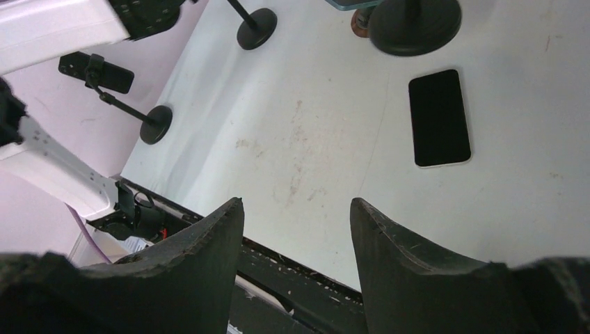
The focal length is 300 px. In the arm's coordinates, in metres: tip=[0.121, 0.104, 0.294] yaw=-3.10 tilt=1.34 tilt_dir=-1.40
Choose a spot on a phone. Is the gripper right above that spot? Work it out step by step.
Phone: pixel (437, 109)
Spot straight below the gripper: (415, 260)
Gap right in the image ≈ 0.064 m
Gap up in the image ≈ 0.204 m
Image right, in the arm's axes = (cos(yaw), sin(yaw)) = (cos(-3.10), sin(-3.10)) = (-0.999, -0.042)
Image up, in the arm's axes = (-sin(yaw), cos(yaw)) = (0.042, -0.999)
Move = gap right × image right + gap up × image up = 0.064 × (-0.999, -0.042) + 0.204 × (0.042, -0.999) = (-0.055, -0.206) m
Target = tip + move = (0.121, 0.104) + (-0.055, -0.206) = (0.066, -0.102) m
Distance to move = √((-0.055)² + (-0.206)²) = 0.213 m
Lined up (within 0.02 m)? 0.213 ≥ 0.02, so no
